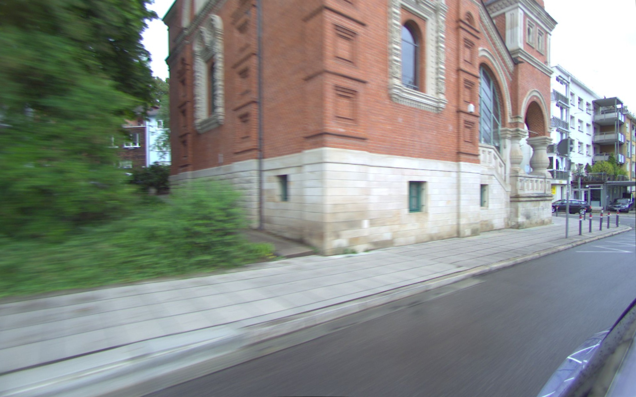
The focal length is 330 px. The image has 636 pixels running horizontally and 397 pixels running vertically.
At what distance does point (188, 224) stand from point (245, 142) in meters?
5.37

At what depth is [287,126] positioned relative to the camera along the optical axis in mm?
9377

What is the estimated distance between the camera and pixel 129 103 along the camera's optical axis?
6.14 metres

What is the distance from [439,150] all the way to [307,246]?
5938mm

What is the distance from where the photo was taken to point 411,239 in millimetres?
10141

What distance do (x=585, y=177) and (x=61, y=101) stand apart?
163 ft

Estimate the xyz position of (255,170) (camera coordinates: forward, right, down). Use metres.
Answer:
(10.40, -1.85, -0.75)

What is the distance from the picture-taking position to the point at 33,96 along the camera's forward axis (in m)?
6.43

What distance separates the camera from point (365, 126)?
8.68 metres

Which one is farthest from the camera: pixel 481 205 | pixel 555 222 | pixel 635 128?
pixel 635 128

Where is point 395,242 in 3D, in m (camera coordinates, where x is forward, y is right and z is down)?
(9.60, 2.38, 1.33)

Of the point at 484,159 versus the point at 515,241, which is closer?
the point at 515,241

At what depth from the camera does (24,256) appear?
196 inches

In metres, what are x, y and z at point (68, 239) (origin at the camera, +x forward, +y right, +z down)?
(5.57, -4.15, 0.73)

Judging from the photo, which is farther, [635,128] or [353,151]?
[635,128]

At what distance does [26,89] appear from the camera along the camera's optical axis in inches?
241

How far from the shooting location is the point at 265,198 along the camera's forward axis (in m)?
10.4

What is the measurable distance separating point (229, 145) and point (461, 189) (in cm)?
856

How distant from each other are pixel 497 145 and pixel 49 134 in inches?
601

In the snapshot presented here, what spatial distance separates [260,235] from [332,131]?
3741 mm

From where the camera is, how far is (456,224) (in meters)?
11.8

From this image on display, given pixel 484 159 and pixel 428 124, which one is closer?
pixel 428 124

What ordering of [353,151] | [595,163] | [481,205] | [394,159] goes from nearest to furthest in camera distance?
[353,151], [394,159], [481,205], [595,163]
